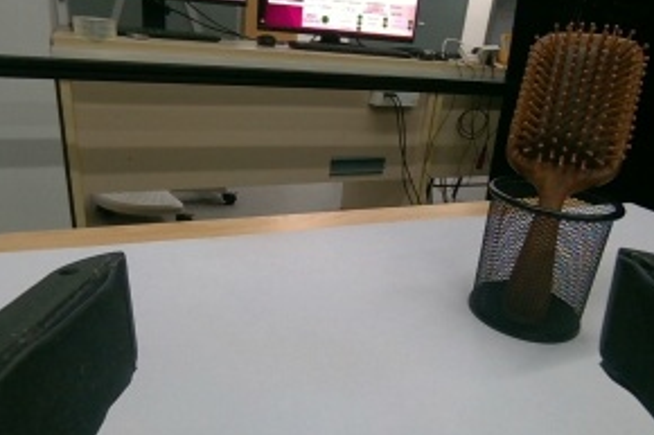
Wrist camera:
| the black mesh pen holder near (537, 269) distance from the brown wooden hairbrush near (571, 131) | 10.8 centimeters |
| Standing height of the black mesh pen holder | 9.6 centimeters |
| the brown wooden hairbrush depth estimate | 35.4 centimeters |
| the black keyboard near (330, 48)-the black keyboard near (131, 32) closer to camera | the black keyboard near (131, 32) |
